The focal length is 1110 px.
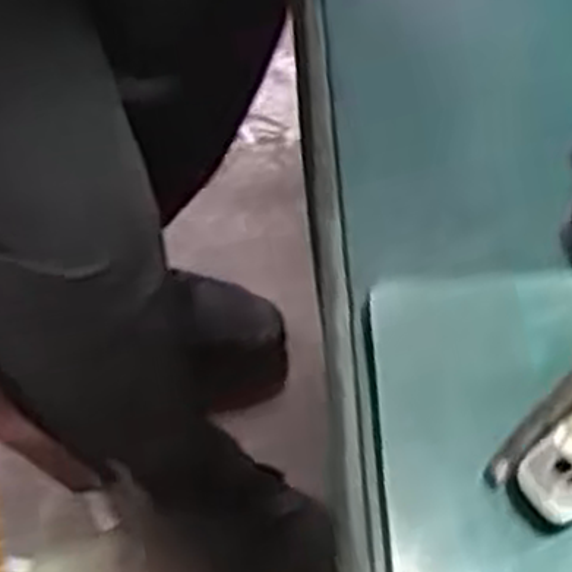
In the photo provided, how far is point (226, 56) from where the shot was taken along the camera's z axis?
0.805m

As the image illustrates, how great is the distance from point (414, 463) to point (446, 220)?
3.36 inches

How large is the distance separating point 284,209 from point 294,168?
57 millimetres

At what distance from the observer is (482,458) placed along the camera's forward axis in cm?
29.7

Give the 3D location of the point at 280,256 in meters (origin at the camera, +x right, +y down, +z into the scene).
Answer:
(-0.005, -0.033, 1.221)

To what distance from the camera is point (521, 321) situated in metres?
0.320

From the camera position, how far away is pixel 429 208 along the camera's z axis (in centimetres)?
35.1

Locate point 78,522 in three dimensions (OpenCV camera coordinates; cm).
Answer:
(-19.1, 22.0, 108.2)

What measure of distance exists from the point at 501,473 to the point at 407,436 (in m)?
0.028

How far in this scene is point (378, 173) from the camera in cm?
35.8

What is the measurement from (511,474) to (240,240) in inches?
37.66

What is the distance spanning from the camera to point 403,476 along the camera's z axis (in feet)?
0.978

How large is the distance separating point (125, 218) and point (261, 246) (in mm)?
612

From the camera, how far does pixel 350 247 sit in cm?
34.1

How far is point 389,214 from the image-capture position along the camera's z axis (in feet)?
1.143

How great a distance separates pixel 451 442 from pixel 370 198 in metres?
0.088

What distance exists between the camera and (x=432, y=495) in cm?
29.4

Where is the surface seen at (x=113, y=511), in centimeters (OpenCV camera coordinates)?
(-15.9, 21.0, 108.3)
